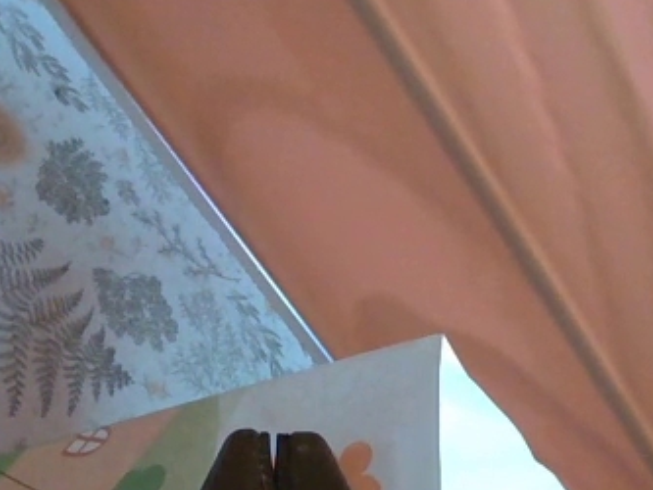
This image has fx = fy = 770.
Input: Looking at this photo, what's the depth of pixel x=477, y=40? Tell me briefly.
Output: Roughly 0.505 meters.
Input: Need depth of pixel x=326, y=120 from the camera. Tell me briefly.
Output: About 0.563 meters from the camera.
Input: Tell me the distance between pixel x=326, y=48 and pixel x=477, y=40. Tell me briefly.
Output: roughly 0.102 meters
Input: Find the distance between pixel x=206, y=298 and the camera. Tell me briefly.
Output: Roughly 0.549 meters.
Input: How much farther from the camera is pixel x=399, y=238 than pixel x=381, y=40? Tell me briefly.
Output: It's 0.091 meters deeper.
